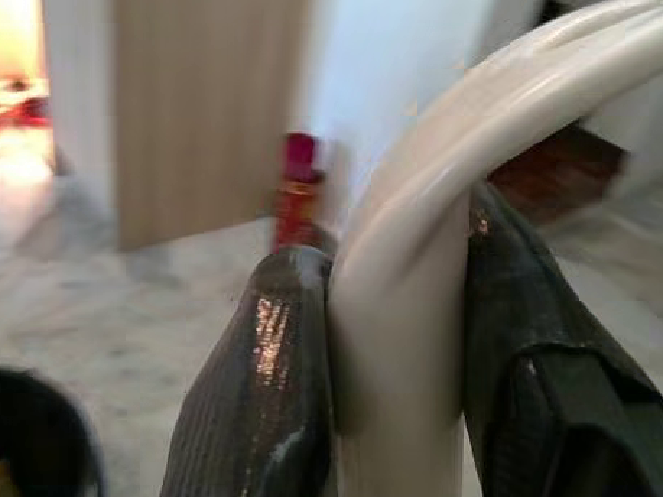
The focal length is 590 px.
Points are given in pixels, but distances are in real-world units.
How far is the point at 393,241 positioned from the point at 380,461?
36 mm

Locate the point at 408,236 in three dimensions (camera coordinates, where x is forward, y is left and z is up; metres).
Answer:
(0.065, -0.009, 0.001)

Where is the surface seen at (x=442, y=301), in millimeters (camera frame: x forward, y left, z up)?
(70, -14, -6)

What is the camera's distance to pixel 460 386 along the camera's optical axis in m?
0.08

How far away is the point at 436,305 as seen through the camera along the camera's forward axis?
0.07 meters

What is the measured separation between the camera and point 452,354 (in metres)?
0.07

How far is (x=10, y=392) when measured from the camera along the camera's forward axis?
781 mm

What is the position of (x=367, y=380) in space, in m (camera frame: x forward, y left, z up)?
(0.076, -0.005, -0.017)

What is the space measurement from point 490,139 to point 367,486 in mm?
55

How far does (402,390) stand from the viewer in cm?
7.6

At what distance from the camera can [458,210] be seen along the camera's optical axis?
0.07 meters

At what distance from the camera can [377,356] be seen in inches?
2.89

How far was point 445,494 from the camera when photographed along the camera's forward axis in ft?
0.29

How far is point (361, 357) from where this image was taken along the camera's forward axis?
7.4 cm
